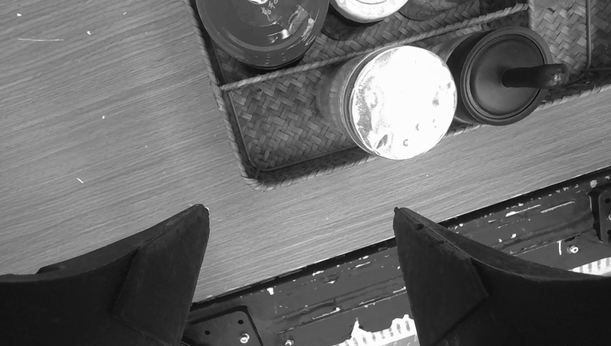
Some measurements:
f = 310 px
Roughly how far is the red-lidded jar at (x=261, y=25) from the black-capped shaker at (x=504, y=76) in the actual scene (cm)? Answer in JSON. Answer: {"result_cm": 15.1}
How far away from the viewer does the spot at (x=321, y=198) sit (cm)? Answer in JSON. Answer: {"result_cm": 32.7}
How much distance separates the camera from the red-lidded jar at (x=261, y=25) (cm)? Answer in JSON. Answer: {"result_cm": 15.3}
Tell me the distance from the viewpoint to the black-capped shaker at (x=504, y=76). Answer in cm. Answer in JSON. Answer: {"result_cm": 19.1}
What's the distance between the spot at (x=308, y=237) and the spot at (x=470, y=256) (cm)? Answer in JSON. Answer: {"result_cm": 26.1}
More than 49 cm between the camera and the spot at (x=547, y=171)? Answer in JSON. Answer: {"result": false}
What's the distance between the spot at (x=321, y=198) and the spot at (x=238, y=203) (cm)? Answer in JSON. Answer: {"result_cm": 8.6}
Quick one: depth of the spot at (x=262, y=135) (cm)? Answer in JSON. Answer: {"result_cm": 30.4}
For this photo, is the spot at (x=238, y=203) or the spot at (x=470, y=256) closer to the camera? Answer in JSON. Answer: {"result": "spot at (x=470, y=256)"}
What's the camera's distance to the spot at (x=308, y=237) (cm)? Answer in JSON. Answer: {"result_cm": 33.8}
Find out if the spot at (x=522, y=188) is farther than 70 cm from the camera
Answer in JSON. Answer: {"result": false}
